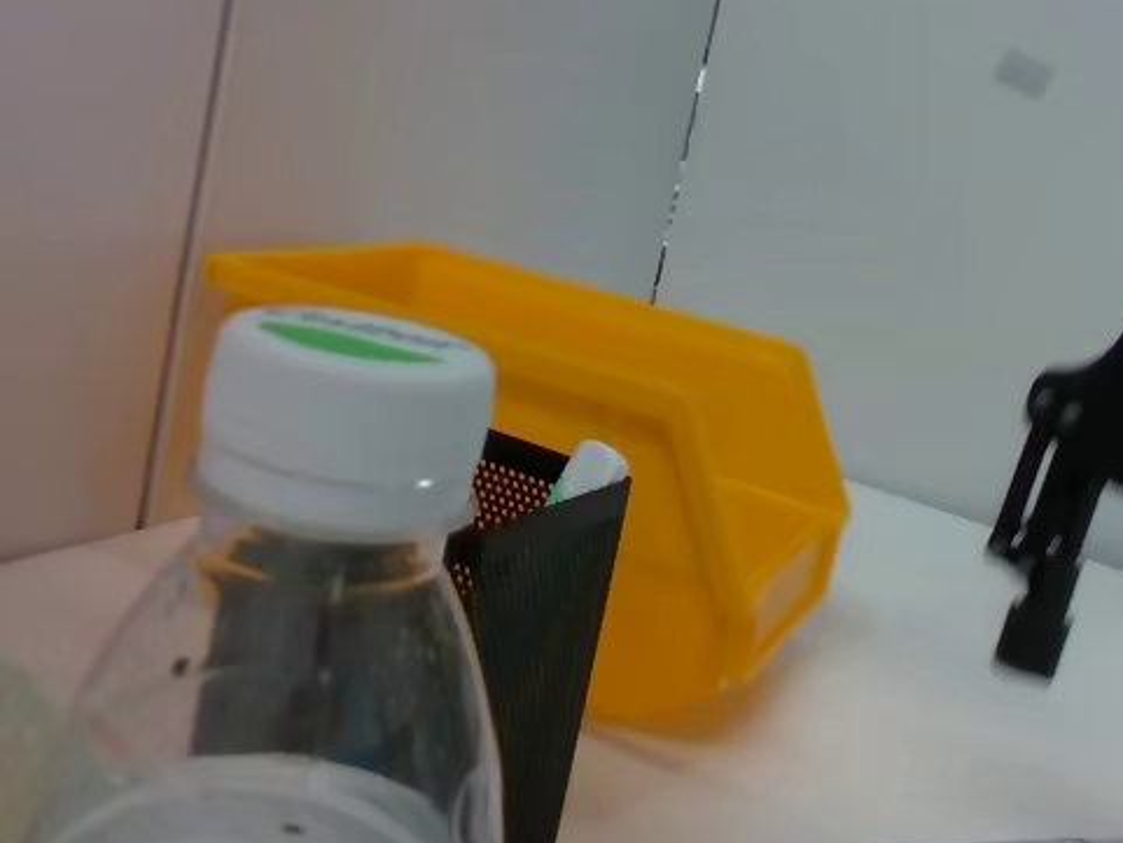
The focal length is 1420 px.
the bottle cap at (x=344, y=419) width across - 3 cm
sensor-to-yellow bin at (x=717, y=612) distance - 45 cm
